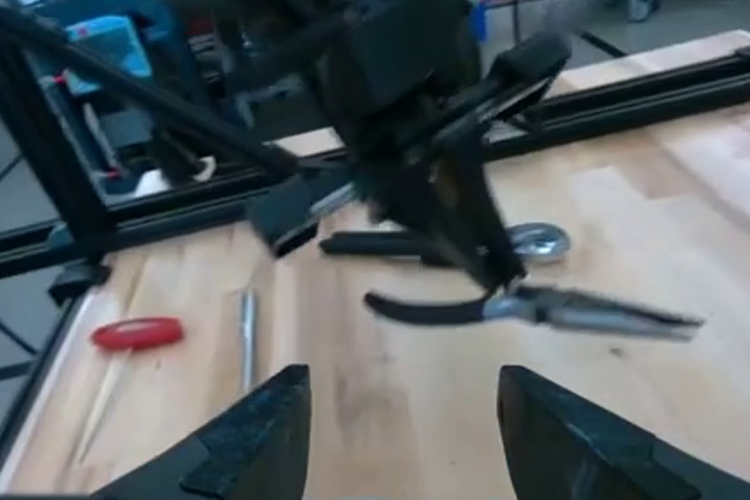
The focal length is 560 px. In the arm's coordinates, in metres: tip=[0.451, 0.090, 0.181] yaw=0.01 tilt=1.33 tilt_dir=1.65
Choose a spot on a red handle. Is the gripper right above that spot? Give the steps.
Red handle: pixel (135, 335)
Going straight down, the gripper lands: below the picture
Gap right in the picture ~ -0.227 m
Gap up in the picture ~ 0.253 m
Picture right, in the arm's axes = (cos(yaw), sin(yaw)) = (cos(0.01), sin(0.01)) = (1.000, 0.010)
Picture up, in the arm's axes = (-sin(yaw), cos(yaw)) = (-0.010, 1.000)
Move = gap right * picture right + gap up * picture up = -0.227 * (1.000, 0.010) + 0.253 * (-0.010, 1.000) = (-0.230, 0.251) m
Goal = tip + move = (0.451, 0.090) + (-0.230, 0.251) = (0.221, 0.341) m
Distance to move = sqrt((-0.230)**2 + 0.251**2) = 0.340 m
Lined up (within 0.02 m)? 0.340 >= 0.02, so no
